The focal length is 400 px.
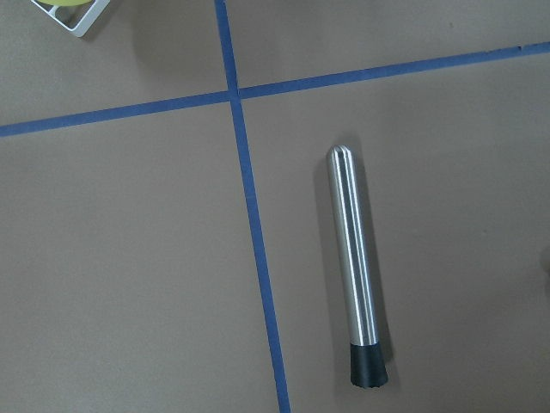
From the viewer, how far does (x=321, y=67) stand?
1.185 ft

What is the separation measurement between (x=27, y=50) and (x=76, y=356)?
0.279 meters

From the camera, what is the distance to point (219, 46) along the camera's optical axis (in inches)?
14.13

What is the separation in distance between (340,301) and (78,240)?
243 mm

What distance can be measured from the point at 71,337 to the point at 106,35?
0.273 meters

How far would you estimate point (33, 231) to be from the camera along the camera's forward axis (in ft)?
1.176

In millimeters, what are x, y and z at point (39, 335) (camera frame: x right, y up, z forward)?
(-213, -115, 360)

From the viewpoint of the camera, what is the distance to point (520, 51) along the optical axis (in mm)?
364

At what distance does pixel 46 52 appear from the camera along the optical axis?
0.356 metres

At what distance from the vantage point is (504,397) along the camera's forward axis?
0.369 meters

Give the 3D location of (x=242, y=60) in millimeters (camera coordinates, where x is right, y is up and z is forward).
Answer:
(-29, 133, 360)

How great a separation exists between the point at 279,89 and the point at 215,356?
248 mm

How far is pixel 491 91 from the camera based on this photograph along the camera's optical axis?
0.364 m

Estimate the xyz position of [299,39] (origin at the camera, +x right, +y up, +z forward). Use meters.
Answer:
(0.022, 0.153, 0.360)

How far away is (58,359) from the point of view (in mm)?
361

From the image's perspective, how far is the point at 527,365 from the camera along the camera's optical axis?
14.53 inches

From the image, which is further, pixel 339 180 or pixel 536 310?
pixel 536 310

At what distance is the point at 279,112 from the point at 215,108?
0.058 metres
